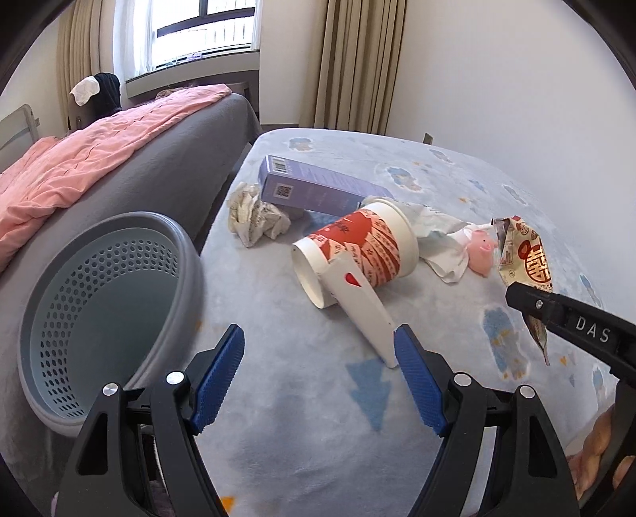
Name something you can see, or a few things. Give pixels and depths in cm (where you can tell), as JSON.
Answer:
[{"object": "grey perforated bin", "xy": [99, 306]}, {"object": "playing card", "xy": [358, 310], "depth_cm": 15.1}, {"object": "crumpled white wrapper", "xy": [437, 235], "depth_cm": 21.4}, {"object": "purple box", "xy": [314, 187], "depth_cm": 21.6}, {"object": "pink blanket", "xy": [80, 167]}, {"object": "pink pig toy", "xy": [481, 255], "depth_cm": 22.2}]

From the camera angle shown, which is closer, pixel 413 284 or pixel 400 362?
pixel 400 362

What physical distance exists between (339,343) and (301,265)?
6.7 cm

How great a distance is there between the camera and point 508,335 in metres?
0.186

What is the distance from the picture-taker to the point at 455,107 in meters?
0.862

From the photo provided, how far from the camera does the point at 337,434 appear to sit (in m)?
0.131

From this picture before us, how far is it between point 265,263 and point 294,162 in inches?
4.12

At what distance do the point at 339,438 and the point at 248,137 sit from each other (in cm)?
123.3

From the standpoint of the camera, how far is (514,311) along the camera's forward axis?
206mm

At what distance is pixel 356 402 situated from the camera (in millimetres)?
147

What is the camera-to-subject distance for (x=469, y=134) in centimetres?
82.5

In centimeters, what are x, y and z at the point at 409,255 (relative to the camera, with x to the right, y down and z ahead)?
(6.7, -1.2, 17.5)

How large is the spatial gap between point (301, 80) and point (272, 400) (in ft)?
6.870

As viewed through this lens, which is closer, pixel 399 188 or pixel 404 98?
pixel 399 188

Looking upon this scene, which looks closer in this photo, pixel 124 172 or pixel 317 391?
pixel 317 391

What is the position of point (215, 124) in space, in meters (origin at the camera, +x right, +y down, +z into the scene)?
(-0.343, -0.486, 0.648)

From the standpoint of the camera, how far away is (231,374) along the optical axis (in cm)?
9.4

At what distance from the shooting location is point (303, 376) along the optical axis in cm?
15.7
